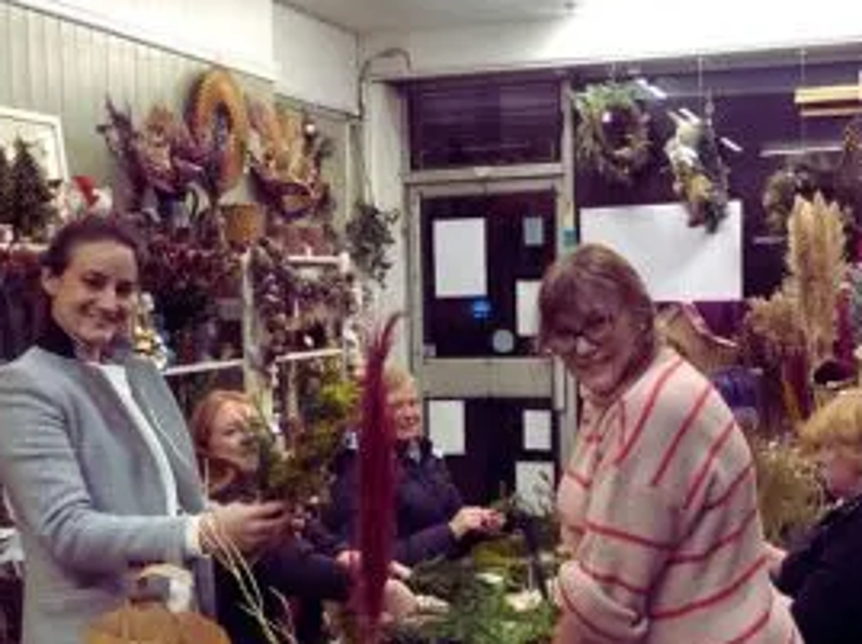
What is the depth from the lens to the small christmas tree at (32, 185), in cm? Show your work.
Edges: (28, 146), (30, 240)
Actual size parallel to the image plane ≈ 29.7 cm
Apparent size = √((30 - 28)² + (240 - 146)²) = 94 px
Focal length ≈ 1380 px
Depth = focal length × actual size / apparent size = 1380 × 29.7 / 94 = 436.0 cm
